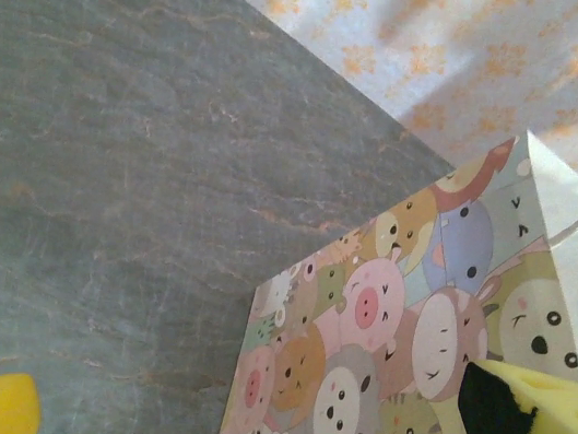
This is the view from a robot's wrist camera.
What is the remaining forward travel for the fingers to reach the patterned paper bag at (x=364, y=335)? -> The axial distance from the jaws to the patterned paper bag is 12.8 cm.
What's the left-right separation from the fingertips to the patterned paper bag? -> To be in line with the patterned paper bag, the fingertips should slide 6.8 cm right.
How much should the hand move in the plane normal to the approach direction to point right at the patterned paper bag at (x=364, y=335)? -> To center the patterned paper bag at (x=364, y=335) on the tool axis, the gripper moves 6.8 cm right and 9.5 cm down.
